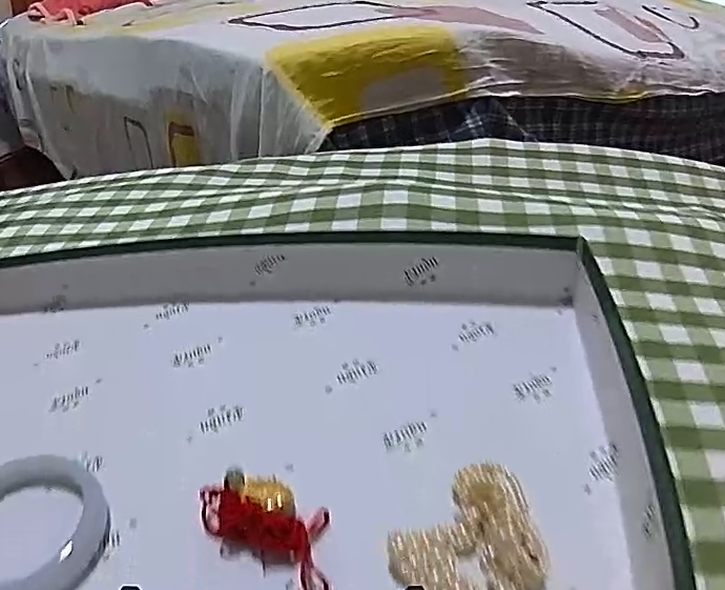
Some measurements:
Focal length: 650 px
(1) Given the surface at (26, 372) and the surface at (421, 51), return the one farther from the camera. Tell me briefly.
Solution: Probably the surface at (421, 51).
(2) The surface at (45, 149) — depth? Tell me briefly.
Solution: 1643 millimetres, roughly.
(3) Estimate, in the real 3D scene, the distance from the surface at (598, 552) to the surface at (45, 149). Tell me briefly.
Solution: Best guess: 1809 millimetres.
(4) Depth of the surface at (674, 493) from the viewer? Tell me briefly.
Solution: 165 millimetres.
